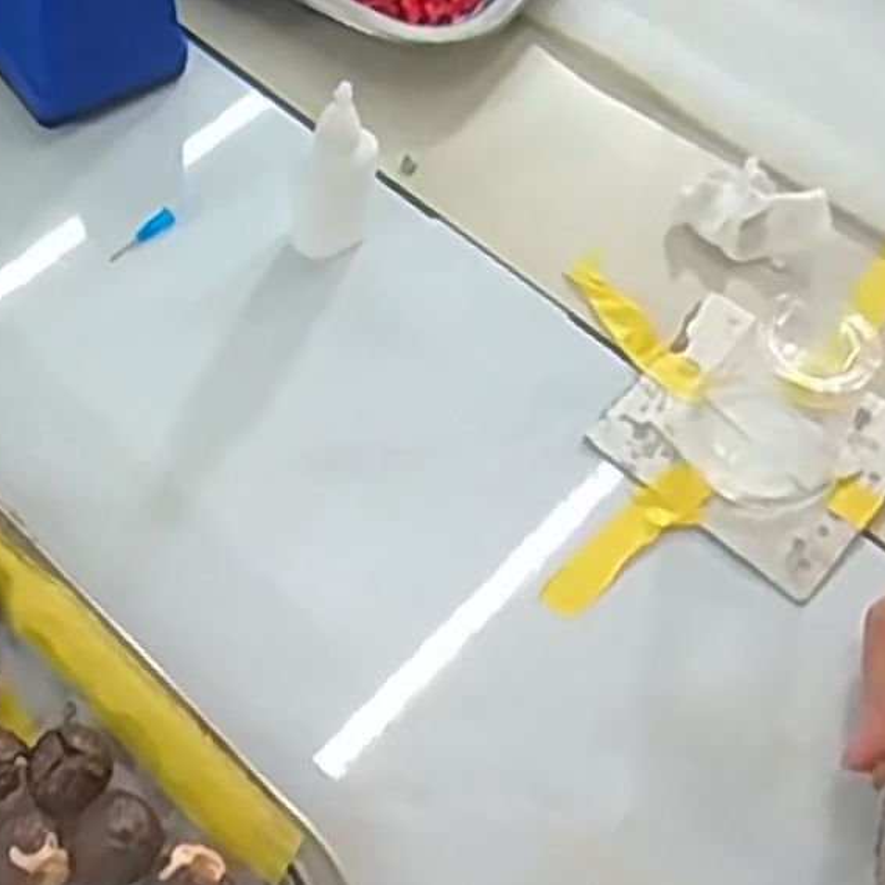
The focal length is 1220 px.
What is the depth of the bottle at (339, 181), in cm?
45.1
